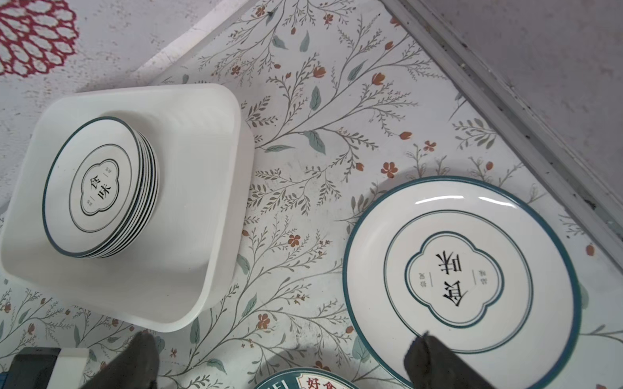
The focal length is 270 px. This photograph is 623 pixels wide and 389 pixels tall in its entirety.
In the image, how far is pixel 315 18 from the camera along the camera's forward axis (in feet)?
1.20

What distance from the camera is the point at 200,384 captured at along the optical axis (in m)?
0.29

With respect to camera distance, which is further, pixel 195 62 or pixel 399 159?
pixel 195 62

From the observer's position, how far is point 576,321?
227 mm

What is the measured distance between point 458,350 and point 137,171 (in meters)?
0.40

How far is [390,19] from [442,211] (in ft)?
0.74

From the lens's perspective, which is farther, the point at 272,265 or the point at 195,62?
the point at 195,62

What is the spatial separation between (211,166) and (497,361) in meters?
0.36

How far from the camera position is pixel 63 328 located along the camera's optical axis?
1.163 ft

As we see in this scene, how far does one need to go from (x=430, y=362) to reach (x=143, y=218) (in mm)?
357

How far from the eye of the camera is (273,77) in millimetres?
362

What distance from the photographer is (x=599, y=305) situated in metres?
0.23

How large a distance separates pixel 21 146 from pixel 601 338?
2.595 feet

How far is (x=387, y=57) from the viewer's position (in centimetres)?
32.7

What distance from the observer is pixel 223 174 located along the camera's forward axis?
1.129 ft

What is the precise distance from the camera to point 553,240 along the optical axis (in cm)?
24.3

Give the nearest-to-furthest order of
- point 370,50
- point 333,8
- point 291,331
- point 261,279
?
point 291,331 < point 261,279 < point 370,50 < point 333,8

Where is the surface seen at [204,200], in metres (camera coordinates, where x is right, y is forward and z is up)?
(-0.144, 0.343, -0.007)

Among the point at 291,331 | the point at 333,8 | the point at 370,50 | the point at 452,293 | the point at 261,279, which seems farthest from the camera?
the point at 333,8

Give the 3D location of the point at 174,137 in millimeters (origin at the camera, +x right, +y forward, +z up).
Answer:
(-203, 378, 79)

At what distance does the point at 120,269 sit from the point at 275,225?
23.6 cm

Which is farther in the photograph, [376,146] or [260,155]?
[260,155]

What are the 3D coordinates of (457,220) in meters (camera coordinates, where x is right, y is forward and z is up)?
(0.138, 0.267, -0.024)
